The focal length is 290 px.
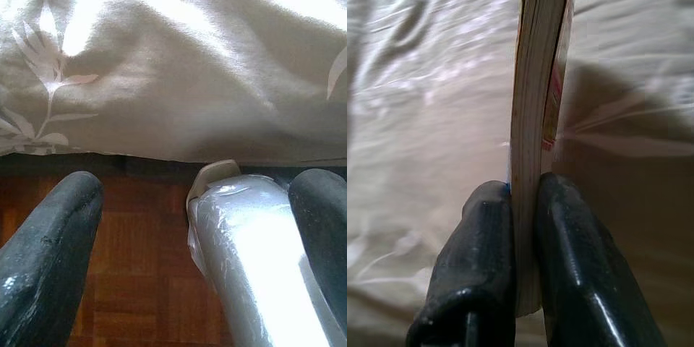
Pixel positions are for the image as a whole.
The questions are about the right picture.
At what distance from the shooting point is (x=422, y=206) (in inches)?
10.57

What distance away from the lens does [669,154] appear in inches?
8.46

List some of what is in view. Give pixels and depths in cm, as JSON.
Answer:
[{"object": "thin book", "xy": [533, 86], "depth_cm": 8.1}]

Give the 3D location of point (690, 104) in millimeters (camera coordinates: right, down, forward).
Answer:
(124, -50, 216)

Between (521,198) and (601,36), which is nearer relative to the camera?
(521,198)

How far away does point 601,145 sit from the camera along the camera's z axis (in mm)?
233

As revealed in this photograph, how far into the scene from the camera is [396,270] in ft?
0.85

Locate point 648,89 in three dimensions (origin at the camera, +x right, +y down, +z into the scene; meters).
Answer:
(0.100, -0.066, 0.231)

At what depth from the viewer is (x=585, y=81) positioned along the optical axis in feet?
0.83

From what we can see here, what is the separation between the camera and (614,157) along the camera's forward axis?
22.7 cm

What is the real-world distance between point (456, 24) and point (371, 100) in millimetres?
134

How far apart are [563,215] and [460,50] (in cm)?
29.9

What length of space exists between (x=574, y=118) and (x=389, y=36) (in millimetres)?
273

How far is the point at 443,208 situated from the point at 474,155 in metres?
0.06

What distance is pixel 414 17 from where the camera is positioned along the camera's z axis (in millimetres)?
355

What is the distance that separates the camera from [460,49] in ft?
1.04

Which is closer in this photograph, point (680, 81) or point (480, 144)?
point (680, 81)

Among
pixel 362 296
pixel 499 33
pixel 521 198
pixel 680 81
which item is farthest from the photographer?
pixel 499 33
